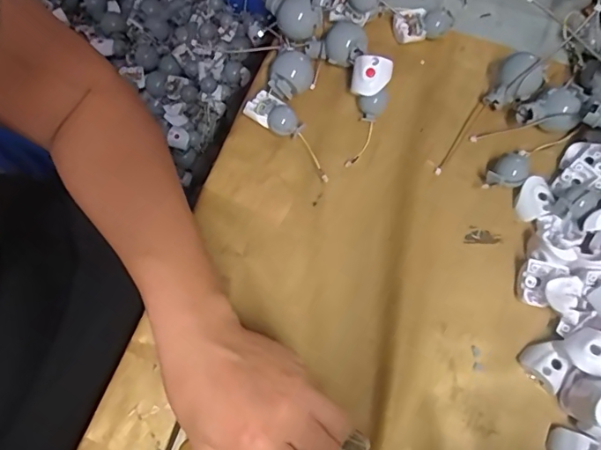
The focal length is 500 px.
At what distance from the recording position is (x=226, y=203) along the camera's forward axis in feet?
1.34

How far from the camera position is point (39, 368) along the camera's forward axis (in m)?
0.42

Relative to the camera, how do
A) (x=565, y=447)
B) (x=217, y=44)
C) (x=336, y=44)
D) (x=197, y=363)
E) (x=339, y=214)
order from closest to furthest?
(x=197, y=363), (x=565, y=447), (x=339, y=214), (x=336, y=44), (x=217, y=44)

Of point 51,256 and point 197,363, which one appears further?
point 51,256

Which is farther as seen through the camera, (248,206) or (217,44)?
(217,44)

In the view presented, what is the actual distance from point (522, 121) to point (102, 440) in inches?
15.71

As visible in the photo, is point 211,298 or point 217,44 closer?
point 211,298

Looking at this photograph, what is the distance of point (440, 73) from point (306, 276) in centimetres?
22.8

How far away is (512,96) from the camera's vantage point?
422mm

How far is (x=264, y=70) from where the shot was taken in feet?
1.52

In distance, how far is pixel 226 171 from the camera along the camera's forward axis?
0.42m

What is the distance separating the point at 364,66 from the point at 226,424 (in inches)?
11.73

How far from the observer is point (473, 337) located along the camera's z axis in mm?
361

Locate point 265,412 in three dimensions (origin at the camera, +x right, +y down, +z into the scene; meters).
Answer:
(-0.018, 0.096, 0.256)

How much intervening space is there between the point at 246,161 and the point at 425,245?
0.534ft

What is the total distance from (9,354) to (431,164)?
0.38 metres

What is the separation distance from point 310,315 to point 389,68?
214 millimetres

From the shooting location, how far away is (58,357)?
429 millimetres

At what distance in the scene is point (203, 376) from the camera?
0.27 meters

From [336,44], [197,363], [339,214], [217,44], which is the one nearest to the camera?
[197,363]

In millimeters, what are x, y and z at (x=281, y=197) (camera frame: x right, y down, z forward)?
(-15, -22, 407)

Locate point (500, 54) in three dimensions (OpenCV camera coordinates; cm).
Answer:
(18.5, -15.9, 46.5)

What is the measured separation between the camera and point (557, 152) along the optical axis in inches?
16.48
